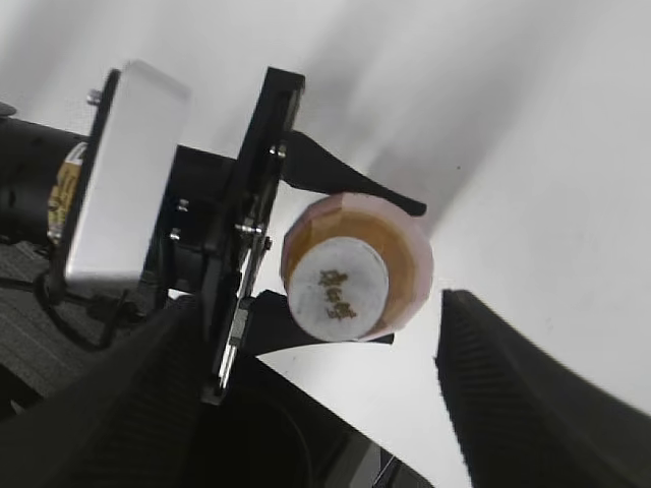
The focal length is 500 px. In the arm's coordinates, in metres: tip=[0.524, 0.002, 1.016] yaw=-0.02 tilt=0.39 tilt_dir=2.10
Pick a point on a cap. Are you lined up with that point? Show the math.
Cap: at (338, 285)
Where the gripper would land: (337, 308)
Gap right in the image ≈ 0.000 m
Gap up in the image ≈ 0.007 m
Image right, in the arm's axes = (cos(yaw), sin(yaw)) = (cos(-0.02), sin(-0.02)) = (1.000, -0.020)
Image up, in the arm's axes = (-sin(yaw), cos(yaw)) = (0.020, 1.000)
Move = gap right × image right + gap up × image up = 0.000 × (1.000, -0.020) + 0.007 × (0.020, 1.000) = (0.000, 0.007) m
Goal = tip + move = (0.524, 0.002) + (0.000, 0.007) = (0.524, 0.009) m
Distance to move = √(0.000² + 0.007²) = 0.007 m
Lined up (within 0.02 m)? 0.007 < 0.02, so yes
